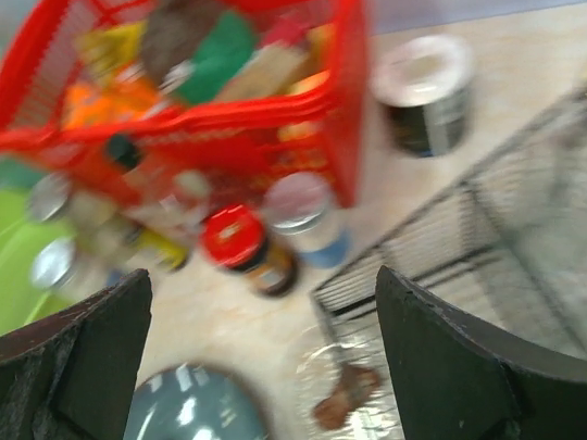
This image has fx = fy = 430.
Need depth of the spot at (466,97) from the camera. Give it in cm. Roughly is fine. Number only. 47
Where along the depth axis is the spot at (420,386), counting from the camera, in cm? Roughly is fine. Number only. 11
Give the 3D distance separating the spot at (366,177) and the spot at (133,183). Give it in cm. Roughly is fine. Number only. 29
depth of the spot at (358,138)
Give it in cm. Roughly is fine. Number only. 52
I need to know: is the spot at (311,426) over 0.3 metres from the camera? yes
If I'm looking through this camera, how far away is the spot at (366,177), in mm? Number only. 547
